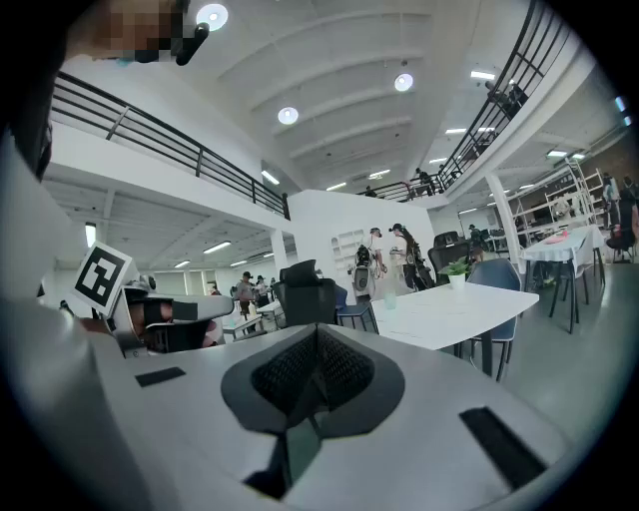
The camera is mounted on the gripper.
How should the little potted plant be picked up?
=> Gently, by its pot
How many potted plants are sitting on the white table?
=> One
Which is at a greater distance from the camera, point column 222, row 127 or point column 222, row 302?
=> Point column 222, row 127.
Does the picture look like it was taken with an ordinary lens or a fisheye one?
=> A fisheye lens, with dark corners
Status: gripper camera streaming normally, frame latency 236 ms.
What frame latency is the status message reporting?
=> The reported frame latency is 236 ms.
